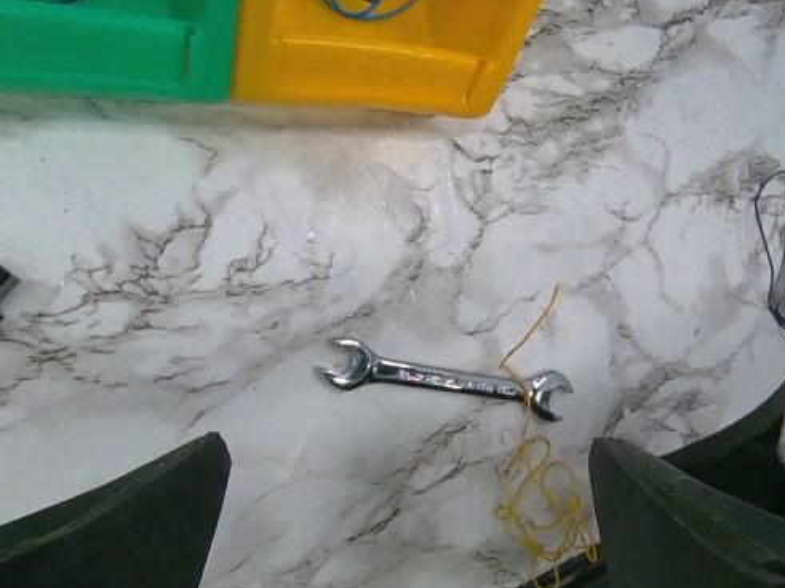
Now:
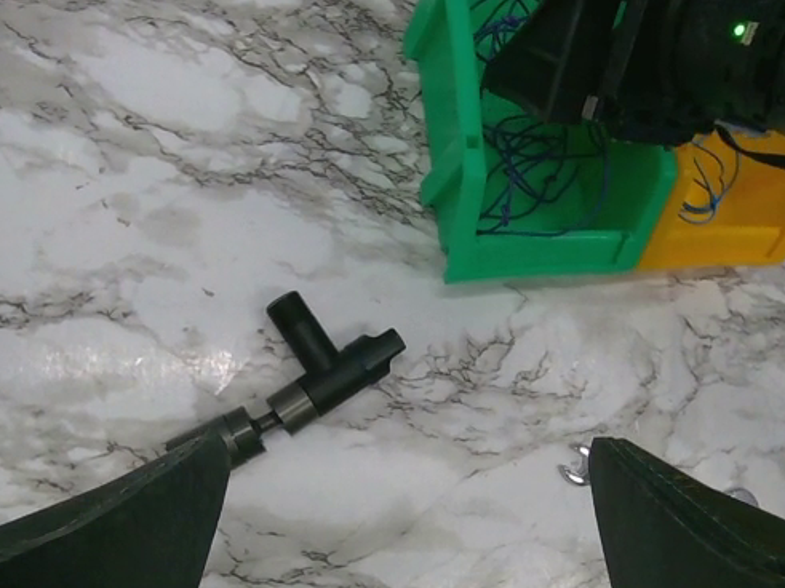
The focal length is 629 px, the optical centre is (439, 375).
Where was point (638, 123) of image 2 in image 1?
out of view
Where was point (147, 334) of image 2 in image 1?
out of view
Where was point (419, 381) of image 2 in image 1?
[72, 312]
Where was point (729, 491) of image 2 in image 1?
[540, 345]
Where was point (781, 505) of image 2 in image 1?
[599, 345]
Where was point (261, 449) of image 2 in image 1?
out of view
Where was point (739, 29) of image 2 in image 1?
out of view
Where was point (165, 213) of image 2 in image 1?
out of view
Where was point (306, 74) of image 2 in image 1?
out of view
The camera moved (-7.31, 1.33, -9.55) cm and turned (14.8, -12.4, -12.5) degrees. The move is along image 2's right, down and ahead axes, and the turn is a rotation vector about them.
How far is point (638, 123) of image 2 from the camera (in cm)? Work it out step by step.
In image 1: out of view, so can't triangulate
Depth ≈ 26.9 cm
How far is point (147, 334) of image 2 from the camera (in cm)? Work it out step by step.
In image 1: out of view, so can't triangulate
Depth ≈ 31.5 cm
